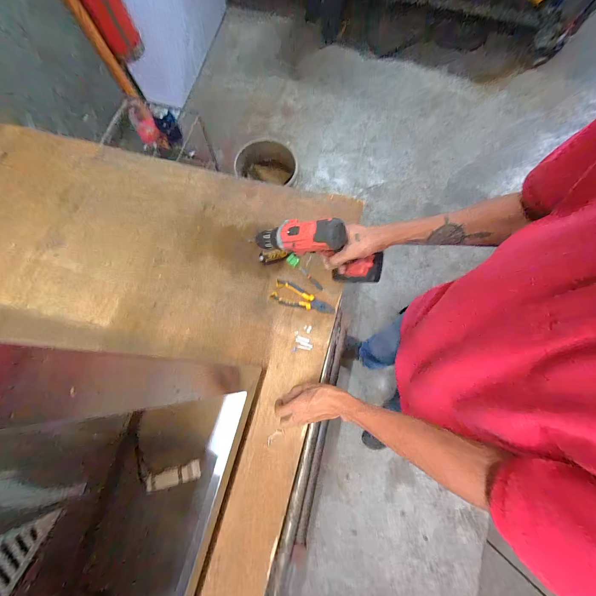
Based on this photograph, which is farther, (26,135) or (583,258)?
(26,135)

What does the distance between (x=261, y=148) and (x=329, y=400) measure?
131.2 centimetres

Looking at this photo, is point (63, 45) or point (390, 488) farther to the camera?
point (390, 488)

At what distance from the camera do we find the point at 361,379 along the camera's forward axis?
4.319 ft

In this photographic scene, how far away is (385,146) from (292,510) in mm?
1938

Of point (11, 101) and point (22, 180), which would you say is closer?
point (22, 180)

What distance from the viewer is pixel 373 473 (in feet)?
3.971

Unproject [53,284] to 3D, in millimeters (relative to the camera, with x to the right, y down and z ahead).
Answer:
(-637, -36, 671)

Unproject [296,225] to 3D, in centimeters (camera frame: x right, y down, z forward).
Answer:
(-0.2, -12.0, 42.6)

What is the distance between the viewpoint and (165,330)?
64.0cm

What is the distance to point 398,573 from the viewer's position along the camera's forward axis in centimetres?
112.5

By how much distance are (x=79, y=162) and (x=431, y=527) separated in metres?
1.915

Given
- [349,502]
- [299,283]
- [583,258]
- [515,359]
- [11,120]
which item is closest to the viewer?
[583,258]

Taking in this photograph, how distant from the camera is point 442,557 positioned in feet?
3.692

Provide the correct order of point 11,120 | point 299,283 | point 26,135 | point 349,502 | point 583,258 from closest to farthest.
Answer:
point 583,258
point 299,283
point 26,135
point 11,120
point 349,502

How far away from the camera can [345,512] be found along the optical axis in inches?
46.45

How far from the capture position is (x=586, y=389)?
0.625 ft

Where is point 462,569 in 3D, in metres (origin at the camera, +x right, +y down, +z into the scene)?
(0.705, 1.165, 1.107)

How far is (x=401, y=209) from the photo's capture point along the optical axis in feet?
5.288

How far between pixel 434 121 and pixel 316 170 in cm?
80.1

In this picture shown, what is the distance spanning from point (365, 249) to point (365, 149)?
1.513m

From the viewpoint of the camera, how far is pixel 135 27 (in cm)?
123.1

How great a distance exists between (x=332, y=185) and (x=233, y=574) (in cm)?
168.6
